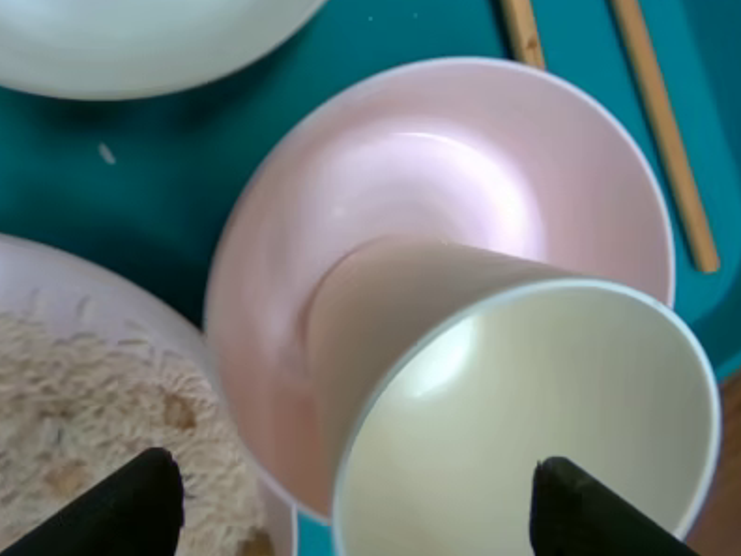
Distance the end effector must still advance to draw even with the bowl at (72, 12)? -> It's 3.3 in.
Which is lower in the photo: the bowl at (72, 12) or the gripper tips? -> The gripper tips are lower in the photo.
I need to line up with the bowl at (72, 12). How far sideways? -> Roughly 2.6 in to the left.
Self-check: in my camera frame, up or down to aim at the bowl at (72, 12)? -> I'd say up.
